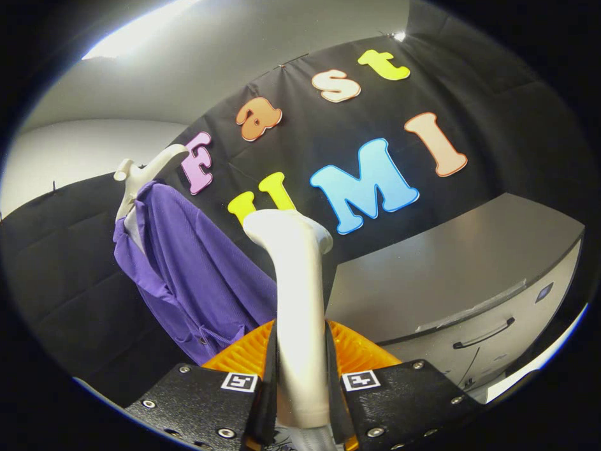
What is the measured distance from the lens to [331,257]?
840mm

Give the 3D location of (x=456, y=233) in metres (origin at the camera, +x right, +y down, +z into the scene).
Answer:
(0.364, 0.017, 0.389)

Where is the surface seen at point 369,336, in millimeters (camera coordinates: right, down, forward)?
(103, 186, 255)

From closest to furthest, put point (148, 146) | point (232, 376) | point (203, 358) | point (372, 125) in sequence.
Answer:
point (232, 376)
point (203, 358)
point (372, 125)
point (148, 146)

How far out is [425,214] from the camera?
26.47 inches

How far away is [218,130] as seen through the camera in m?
0.889

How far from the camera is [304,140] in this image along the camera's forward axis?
0.787 meters

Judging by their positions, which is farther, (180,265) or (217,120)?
(217,120)

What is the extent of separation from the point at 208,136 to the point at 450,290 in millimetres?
1140

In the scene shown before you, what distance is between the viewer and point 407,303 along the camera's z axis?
28.3 cm

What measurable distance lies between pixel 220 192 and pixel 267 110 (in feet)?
1.637

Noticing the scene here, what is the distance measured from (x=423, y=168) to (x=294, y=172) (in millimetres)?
508

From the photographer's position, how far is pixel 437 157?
604 millimetres

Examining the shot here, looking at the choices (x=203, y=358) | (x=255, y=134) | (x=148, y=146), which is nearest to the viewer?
(x=203, y=358)

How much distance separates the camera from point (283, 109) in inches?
30.92

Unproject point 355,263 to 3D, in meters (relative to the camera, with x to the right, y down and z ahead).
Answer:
(0.145, 0.112, 0.524)

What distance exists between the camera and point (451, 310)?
0.217 meters

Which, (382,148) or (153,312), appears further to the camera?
(382,148)

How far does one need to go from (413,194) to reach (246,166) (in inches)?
27.79

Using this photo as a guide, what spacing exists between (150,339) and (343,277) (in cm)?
100.2

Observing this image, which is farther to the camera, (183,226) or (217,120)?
(217,120)

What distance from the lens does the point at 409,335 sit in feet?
0.718

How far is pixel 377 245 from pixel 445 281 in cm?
48.9
